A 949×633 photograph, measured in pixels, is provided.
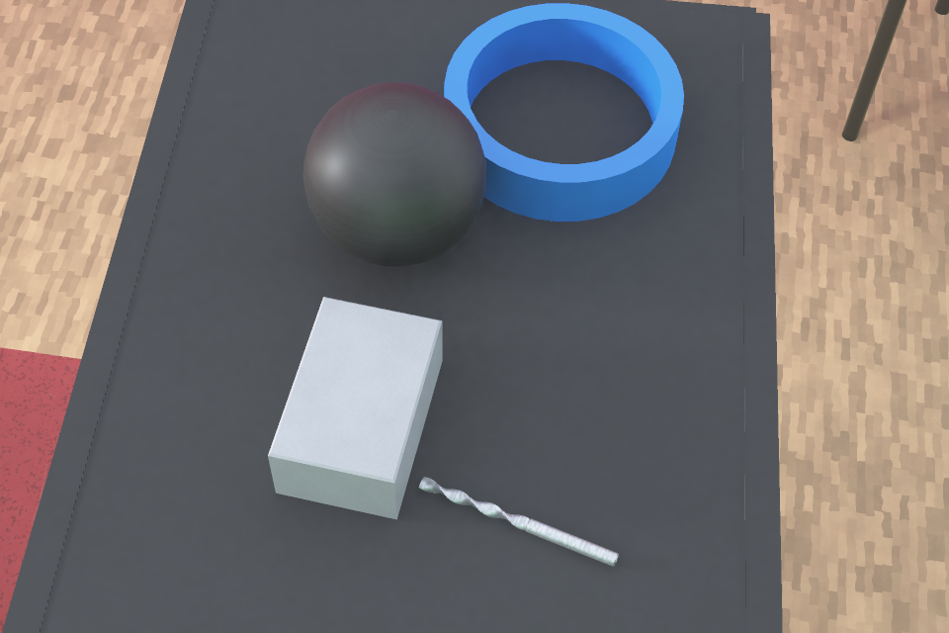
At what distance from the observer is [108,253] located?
7.842ft

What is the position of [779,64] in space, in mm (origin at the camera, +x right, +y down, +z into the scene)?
(554, -457, 2649)

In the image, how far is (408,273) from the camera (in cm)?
54.8

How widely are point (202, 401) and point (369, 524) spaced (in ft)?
0.254

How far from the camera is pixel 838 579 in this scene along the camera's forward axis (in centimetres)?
209.5

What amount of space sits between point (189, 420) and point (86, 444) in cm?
3.6

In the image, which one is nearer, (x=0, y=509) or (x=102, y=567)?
(x=102, y=567)

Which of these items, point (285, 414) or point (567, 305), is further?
point (567, 305)

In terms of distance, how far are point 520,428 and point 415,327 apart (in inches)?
2.05

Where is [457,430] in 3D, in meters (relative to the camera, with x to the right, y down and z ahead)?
(-0.006, 0.040, 0.511)

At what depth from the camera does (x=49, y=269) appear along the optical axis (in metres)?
2.371

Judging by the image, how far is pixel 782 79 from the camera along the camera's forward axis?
8.625 feet

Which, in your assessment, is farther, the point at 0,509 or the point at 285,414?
the point at 0,509

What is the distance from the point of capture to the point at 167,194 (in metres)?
0.567

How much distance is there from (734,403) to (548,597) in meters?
0.101

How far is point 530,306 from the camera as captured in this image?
21.30 inches

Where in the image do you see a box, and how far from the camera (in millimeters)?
(357, 407), 483 millimeters

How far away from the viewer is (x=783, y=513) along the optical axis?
2.151 metres
